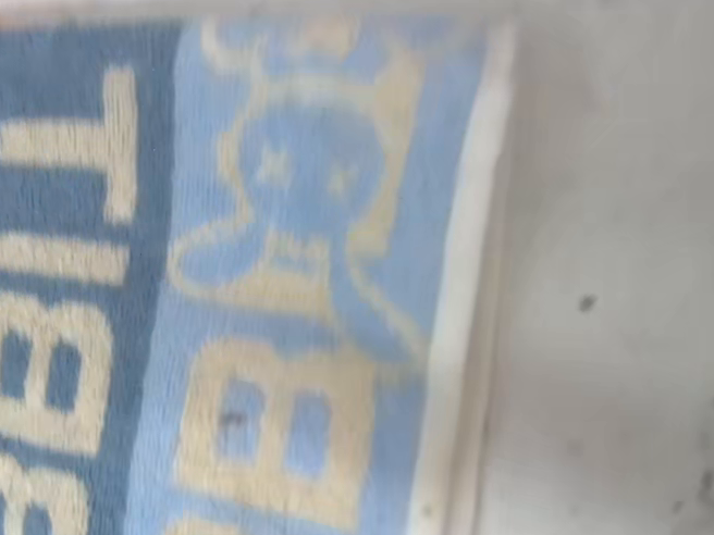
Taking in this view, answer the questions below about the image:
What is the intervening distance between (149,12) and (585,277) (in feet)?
0.373

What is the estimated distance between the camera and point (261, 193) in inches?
6.80

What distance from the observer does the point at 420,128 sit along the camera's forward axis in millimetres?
169

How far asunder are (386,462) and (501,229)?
0.166 ft

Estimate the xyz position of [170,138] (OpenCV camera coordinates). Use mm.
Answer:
(-46, -30, 177)

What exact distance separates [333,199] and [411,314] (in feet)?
0.094

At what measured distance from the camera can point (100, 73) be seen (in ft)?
0.593

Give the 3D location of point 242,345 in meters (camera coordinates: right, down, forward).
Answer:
(-0.027, 0.017, 0.171)

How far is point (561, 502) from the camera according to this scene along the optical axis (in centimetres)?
16.0

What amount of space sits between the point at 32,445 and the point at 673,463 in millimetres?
138

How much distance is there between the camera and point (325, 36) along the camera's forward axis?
0.572 feet

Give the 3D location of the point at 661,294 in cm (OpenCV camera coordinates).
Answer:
(5.2, 0.5, 16.1)

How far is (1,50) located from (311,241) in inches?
3.96

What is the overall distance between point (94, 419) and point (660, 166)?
12.9 cm

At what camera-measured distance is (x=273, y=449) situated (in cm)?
16.7

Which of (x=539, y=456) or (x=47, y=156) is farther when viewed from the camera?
(x=47, y=156)

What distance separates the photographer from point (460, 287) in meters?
0.165

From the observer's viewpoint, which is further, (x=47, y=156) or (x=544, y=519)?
(x=47, y=156)

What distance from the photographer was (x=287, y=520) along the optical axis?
16.6 cm

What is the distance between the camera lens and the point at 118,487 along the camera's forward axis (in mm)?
171
